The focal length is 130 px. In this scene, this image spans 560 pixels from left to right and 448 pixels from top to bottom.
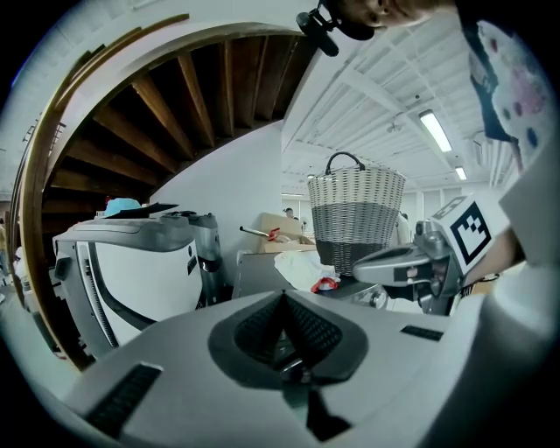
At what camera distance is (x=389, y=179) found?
1.242ft

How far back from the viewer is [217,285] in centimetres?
111.3

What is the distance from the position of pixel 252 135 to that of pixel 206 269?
167.5cm

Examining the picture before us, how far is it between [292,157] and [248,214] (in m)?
1.988

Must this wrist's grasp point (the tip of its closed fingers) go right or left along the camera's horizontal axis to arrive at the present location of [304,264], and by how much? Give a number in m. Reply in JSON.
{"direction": "right", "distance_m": 0.094}

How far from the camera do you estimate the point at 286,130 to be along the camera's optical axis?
1.690 m

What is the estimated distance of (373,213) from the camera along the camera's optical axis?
1.365 feet

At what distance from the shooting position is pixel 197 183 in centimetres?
141.1

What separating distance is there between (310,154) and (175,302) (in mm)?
3036

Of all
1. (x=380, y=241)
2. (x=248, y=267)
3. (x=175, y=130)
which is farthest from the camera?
(x=175, y=130)

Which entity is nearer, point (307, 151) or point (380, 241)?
point (380, 241)

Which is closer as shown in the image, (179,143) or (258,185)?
(179,143)

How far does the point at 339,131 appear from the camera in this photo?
1884mm

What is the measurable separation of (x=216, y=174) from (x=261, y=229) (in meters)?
0.879

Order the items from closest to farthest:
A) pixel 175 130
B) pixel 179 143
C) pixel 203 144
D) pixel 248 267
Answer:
pixel 248 267 → pixel 175 130 → pixel 179 143 → pixel 203 144

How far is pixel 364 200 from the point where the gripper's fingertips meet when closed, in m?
0.440

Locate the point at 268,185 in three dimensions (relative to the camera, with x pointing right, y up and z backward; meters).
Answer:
(-0.157, 0.511, -1.691)

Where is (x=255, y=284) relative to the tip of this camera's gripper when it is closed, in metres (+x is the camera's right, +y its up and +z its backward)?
(-0.091, -0.153, -0.316)

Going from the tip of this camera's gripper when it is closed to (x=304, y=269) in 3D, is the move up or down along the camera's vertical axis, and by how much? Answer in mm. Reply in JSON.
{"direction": "down", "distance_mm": 120}

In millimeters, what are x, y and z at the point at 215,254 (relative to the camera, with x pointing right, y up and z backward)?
(-606, -278, -1156)

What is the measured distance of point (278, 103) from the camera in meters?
1.373

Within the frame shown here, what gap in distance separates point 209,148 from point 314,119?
5.159 feet

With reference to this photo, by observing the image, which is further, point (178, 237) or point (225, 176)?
point (225, 176)

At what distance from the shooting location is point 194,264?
0.583 meters

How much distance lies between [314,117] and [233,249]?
222.4cm

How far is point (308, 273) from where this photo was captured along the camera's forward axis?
463mm

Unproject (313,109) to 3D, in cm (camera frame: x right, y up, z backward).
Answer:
(40.0, 137.4, -125.6)
